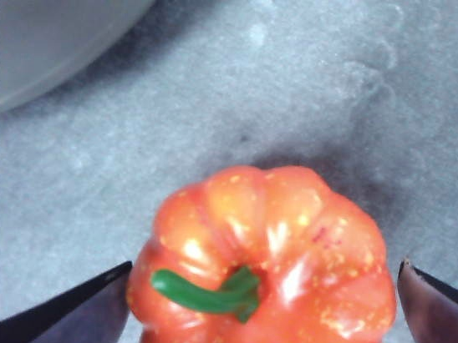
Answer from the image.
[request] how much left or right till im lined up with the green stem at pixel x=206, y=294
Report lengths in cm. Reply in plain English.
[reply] The left/right displacement of the green stem at pixel x=206, y=294 relative to the tool tip is 1.4 centimeters left.
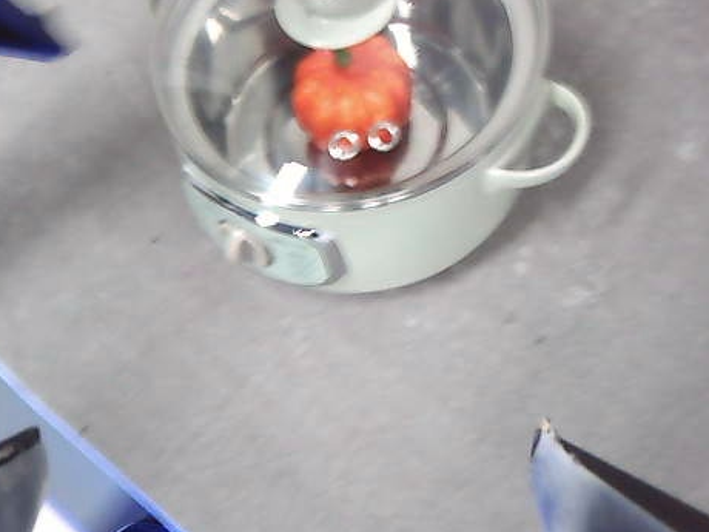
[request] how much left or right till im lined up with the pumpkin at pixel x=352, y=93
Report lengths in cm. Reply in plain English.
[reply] The left/right displacement of the pumpkin at pixel x=352, y=93 relative to the tool tip is 4.0 centimeters right.
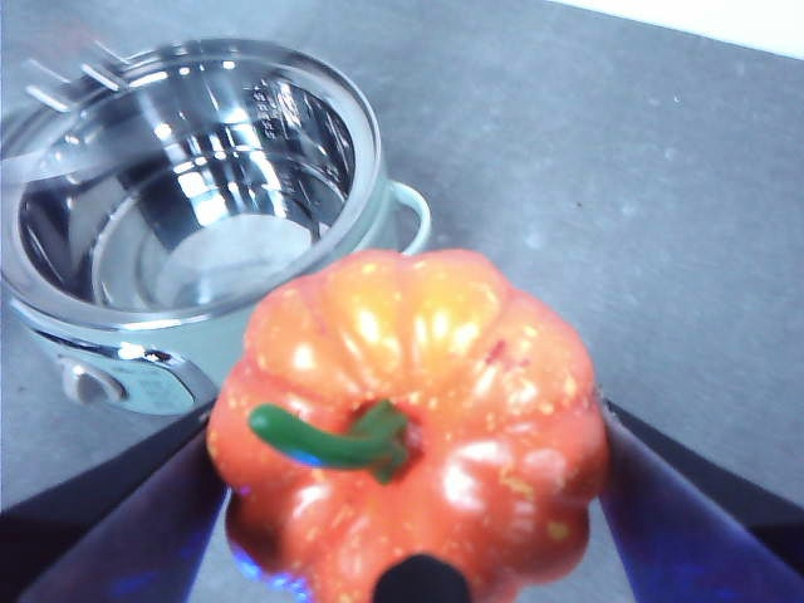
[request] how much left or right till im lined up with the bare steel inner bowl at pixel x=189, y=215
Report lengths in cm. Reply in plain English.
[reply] The left/right displacement of the bare steel inner bowl at pixel x=189, y=215 relative to the tool tip is 18.0 centimeters left.
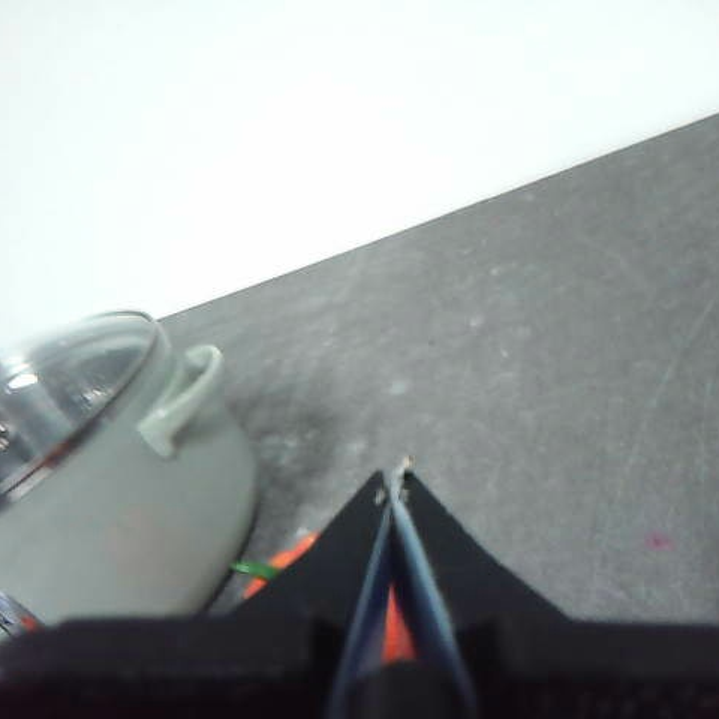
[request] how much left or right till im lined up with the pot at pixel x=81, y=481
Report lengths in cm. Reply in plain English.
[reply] The left/right displacement of the pot at pixel x=81, y=481 relative to the tool tip is 14.8 centimeters left.
